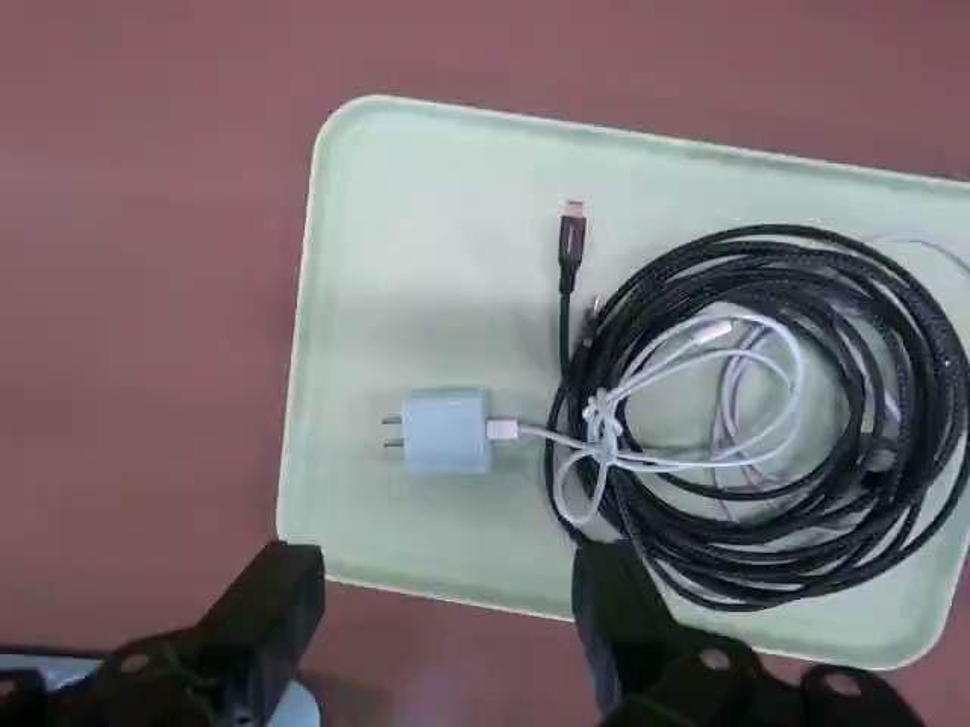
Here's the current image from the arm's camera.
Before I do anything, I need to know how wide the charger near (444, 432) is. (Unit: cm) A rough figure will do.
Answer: Approximately 5cm
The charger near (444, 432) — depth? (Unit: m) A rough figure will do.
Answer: Approximately 0.32m
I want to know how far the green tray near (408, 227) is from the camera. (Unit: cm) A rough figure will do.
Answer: Approximately 31cm
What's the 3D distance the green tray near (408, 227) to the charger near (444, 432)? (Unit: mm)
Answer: Approximately 111mm
